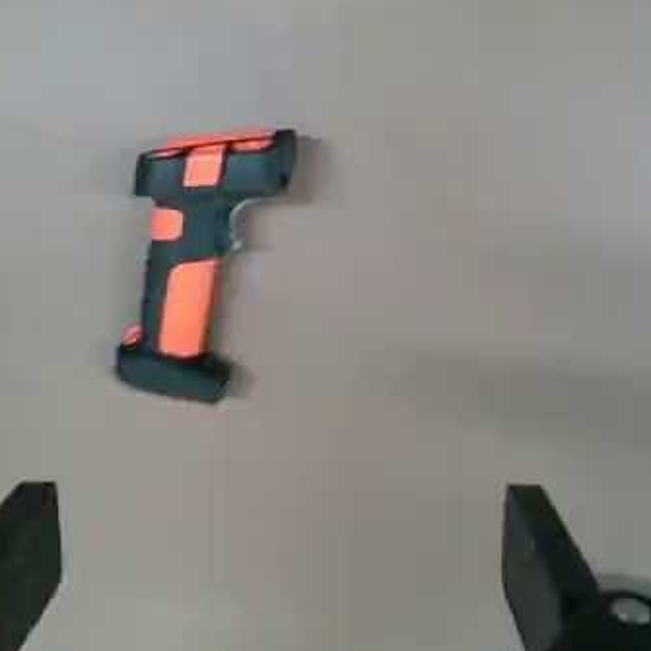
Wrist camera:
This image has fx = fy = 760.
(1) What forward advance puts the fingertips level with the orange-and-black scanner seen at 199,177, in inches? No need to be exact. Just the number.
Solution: 12
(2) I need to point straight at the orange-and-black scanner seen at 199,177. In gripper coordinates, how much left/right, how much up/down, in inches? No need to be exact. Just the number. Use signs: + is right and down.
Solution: -3, -2
